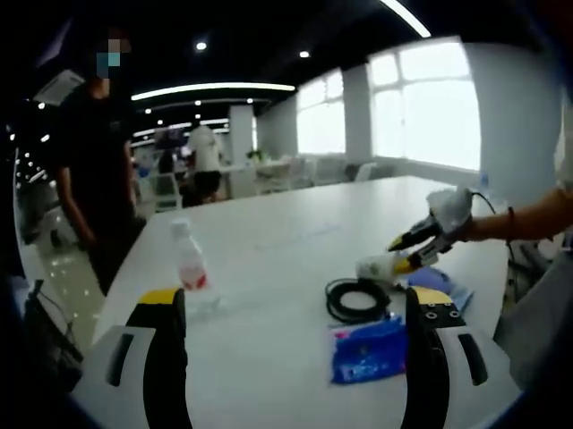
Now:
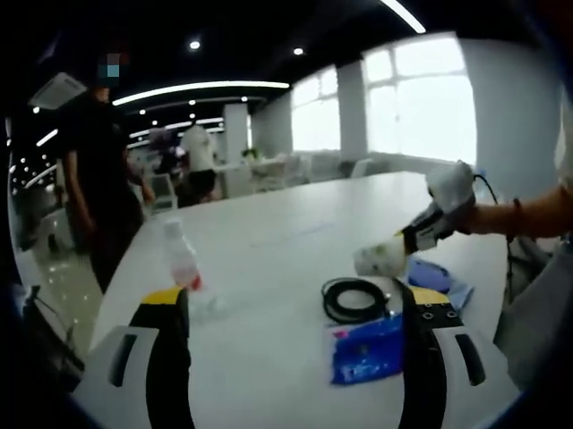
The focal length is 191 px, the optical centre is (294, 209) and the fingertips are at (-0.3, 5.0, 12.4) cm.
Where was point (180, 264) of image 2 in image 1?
[186, 262]
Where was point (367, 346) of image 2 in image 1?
[366, 347]
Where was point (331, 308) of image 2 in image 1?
[334, 308]
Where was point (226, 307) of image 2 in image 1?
[228, 307]
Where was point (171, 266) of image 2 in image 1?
[177, 265]
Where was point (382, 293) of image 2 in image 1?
[384, 295]
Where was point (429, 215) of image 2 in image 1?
[427, 226]
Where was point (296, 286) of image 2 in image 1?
[300, 287]
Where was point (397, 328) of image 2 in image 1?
[397, 330]
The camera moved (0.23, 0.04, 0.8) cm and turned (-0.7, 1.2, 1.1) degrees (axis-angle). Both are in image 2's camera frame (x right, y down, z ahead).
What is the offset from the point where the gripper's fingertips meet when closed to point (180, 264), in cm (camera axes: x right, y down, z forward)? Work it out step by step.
Same point in image 1: (186, 262)
Lens distortion: too large to triangulate
Depth ≈ 23.6 cm
Right of the camera ≈ -16.8 cm
Down from the camera ≈ 8.0 cm
Offset = (right, down, depth) - fingertips = (-16.8, 8.0, 23.6) - (-0.3, 5.0, 12.4) = (-16.5, 3.0, 11.2) cm
Is that point where the fingertips would close? no
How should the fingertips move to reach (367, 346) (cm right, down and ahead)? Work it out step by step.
Same point in image 1: (366, 347)
Lens distortion: too large to triangulate
Depth ≈ 18.9 cm
Right of the camera ≈ 9.6 cm
Down from the camera ≈ 18.0 cm
Offset = (right, down, depth) - fingertips = (9.6, 18.0, 18.9) - (-0.3, 5.0, 12.4) = (9.9, 13.0, 6.5) cm
Is that point where the fingertips would close? no
